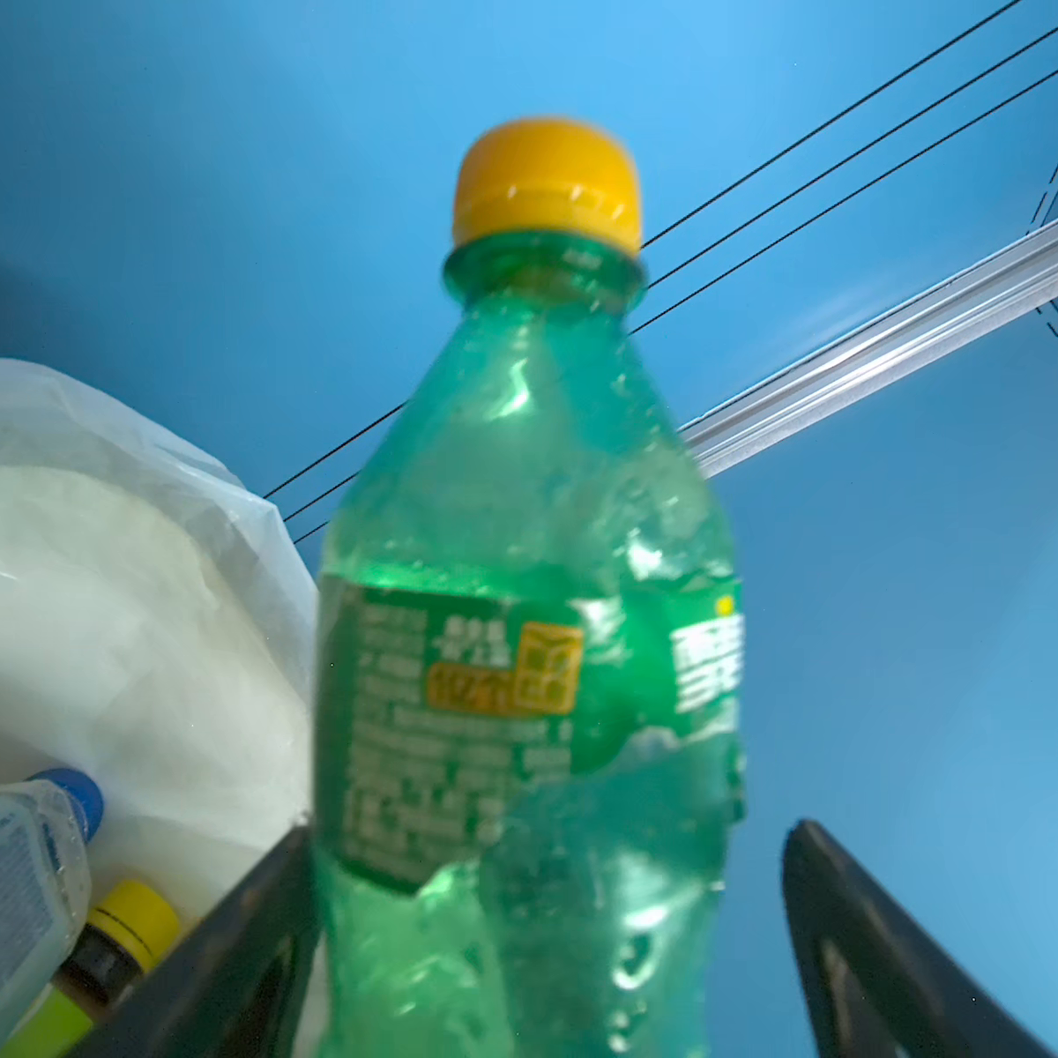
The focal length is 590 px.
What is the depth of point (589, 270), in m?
0.094
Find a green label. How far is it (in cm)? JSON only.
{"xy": [539, 696], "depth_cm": 7.3}
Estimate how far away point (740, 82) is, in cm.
28.8
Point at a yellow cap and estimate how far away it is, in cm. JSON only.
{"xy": [545, 174], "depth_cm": 9.1}
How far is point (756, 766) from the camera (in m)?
0.543
